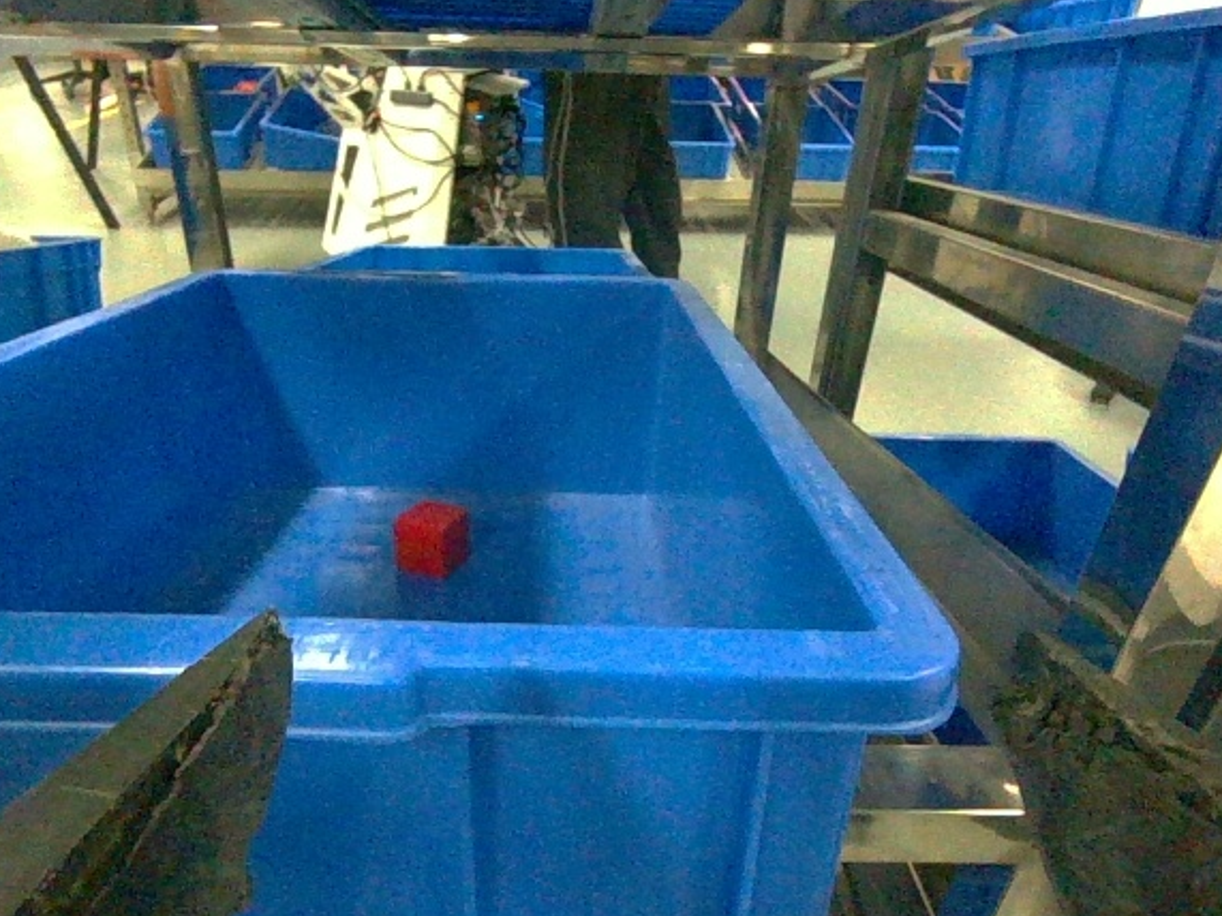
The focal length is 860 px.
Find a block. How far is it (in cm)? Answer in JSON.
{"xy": [431, 540], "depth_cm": 53.8}
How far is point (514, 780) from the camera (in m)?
0.203
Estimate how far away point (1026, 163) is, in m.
0.898
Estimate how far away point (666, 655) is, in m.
0.183
